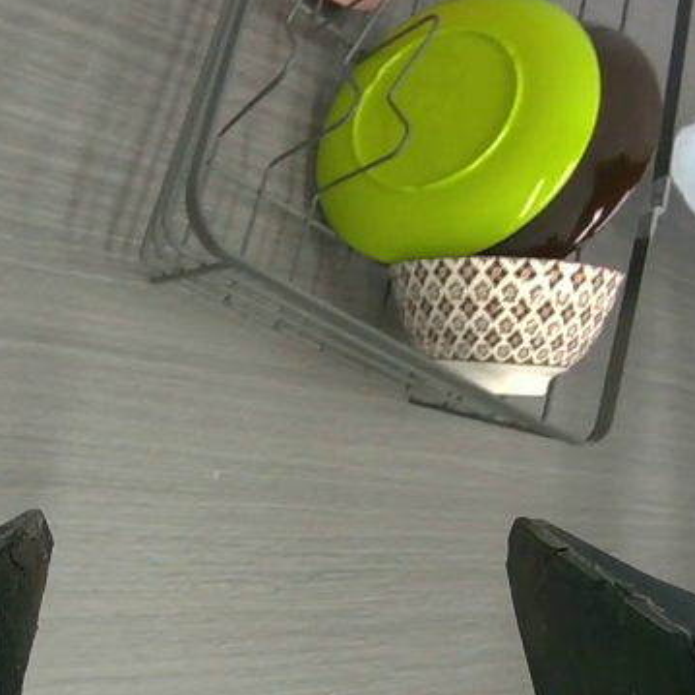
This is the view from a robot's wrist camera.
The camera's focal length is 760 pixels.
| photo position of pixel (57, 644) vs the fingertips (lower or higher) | Lower. |
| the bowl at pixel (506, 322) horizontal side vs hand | Right. |
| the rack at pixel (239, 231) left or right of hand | Left. |
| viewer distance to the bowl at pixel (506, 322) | 34.5 cm. |
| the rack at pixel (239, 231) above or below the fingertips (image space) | Above. |
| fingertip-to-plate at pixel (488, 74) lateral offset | 9.4 cm right. |
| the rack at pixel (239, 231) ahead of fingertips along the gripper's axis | 25.8 cm. |
